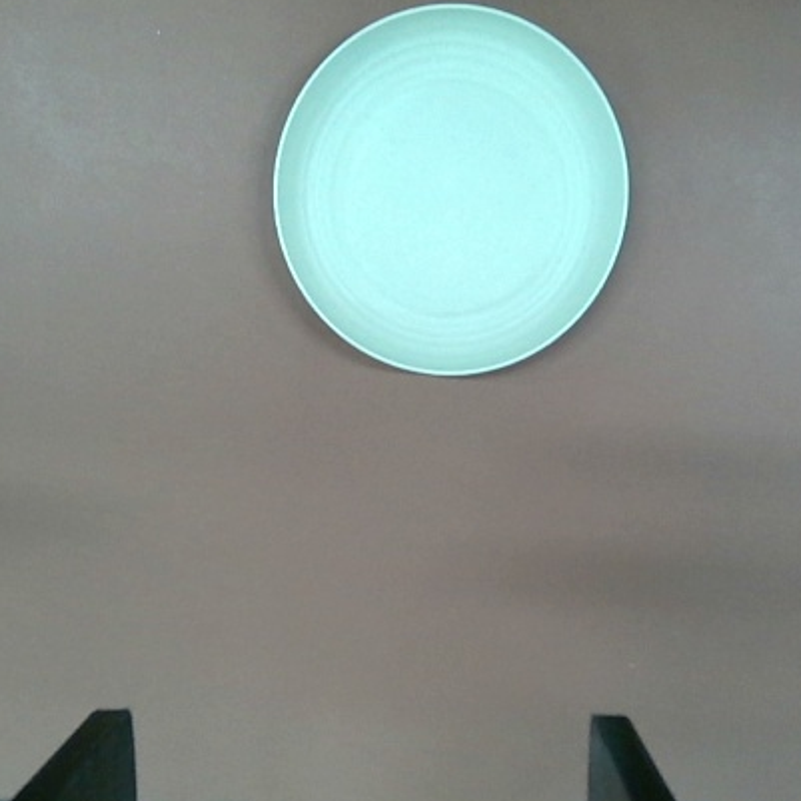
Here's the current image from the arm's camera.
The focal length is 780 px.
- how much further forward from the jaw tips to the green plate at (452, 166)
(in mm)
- The green plate at (452, 166) is 364 mm ahead.
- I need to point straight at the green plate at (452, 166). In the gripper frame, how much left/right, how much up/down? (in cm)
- It's 3.5 cm right and 20.4 cm up in the gripper's frame.
